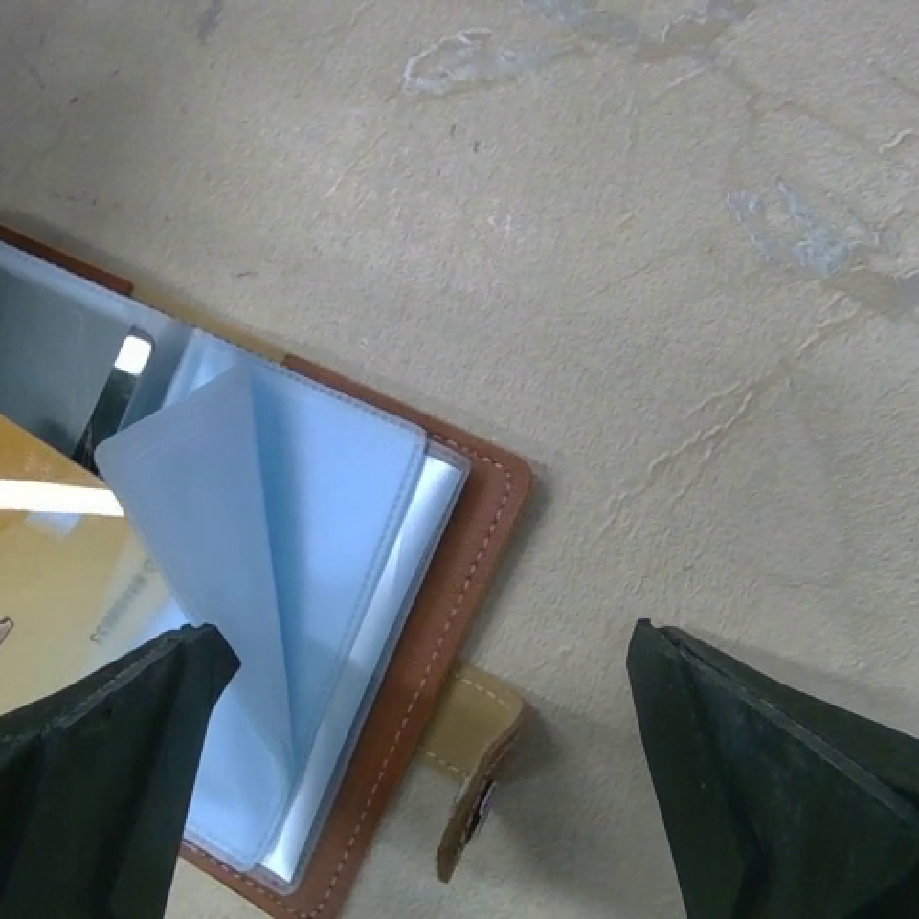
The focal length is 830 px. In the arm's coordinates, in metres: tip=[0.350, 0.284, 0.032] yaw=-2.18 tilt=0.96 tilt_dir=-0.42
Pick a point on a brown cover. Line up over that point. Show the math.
Brown cover: pixel (468, 560)
Spot straight below the gripper: (444, 614)
Error right in the picture ≈ 0.005 m
Error up in the picture ≈ 0.011 m
Picture right, in the arm's axes = (cos(yaw), sin(yaw)) = (cos(-2.18), sin(-2.18)) = (-0.572, -0.820)
Picture up, in the arm's axes = (-sin(yaw), cos(yaw)) = (0.820, -0.572)
Move = error right · picture right + error up · picture up = 0.005 · (-0.572, -0.820) + 0.011 · (0.820, -0.572) = (0.006, -0.010) m
New position = tip + move = (0.350, 0.284) + (0.006, -0.010) = (0.356, 0.274) m
Length of the move = √(0.006² + (-0.010)²) = 0.012 m
Already lined up (within 0.02 m)? 0.012 < 0.02, so yes
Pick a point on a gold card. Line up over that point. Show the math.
Gold card: pixel (10, 556)
Spot straight below the gripper: (444, 614)
Error right in the picture ≈ -0.083 m
Error up in the picture ≈ 0.011 m
Picture right, in the arm's axes = (cos(yaw), sin(yaw)) = (cos(-2.18), sin(-2.18)) = (-0.572, -0.820)
Picture up, in the arm's axes = (-sin(yaw), cos(yaw)) = (0.820, -0.572)
Move = error right · picture right + error up · picture up = -0.083 · (-0.572, -0.820) + 0.011 · (0.820, -0.572) = (0.056, 0.062) m
New position = tip + move = (0.350, 0.284) + (0.056, 0.062) = (0.406, 0.346) m
Length of the move = √(0.056² + 0.062²) = 0.084 m
Already lined up (within 0.02 m)? 0.084 ≥ 0.02, so no
